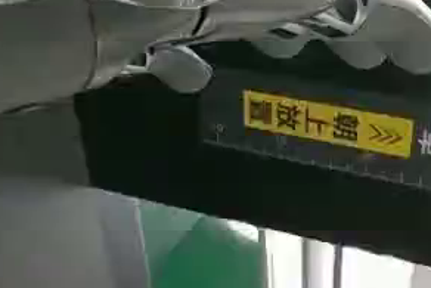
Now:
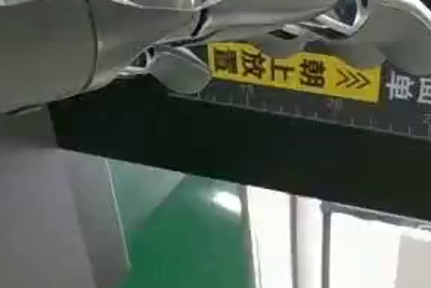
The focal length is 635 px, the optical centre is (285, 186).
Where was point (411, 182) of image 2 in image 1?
out of view
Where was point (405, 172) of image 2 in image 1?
out of view
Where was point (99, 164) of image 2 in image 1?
[127, 200]
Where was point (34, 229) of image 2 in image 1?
[64, 264]
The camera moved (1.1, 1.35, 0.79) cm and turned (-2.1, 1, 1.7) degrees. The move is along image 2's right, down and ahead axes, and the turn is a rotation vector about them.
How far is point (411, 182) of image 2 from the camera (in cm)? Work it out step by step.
Match in image 1: out of view, so can't triangulate
Depth ≈ 33.5 cm
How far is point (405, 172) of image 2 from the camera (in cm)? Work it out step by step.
Match in image 1: out of view, so can't triangulate
Depth ≈ 33.2 cm
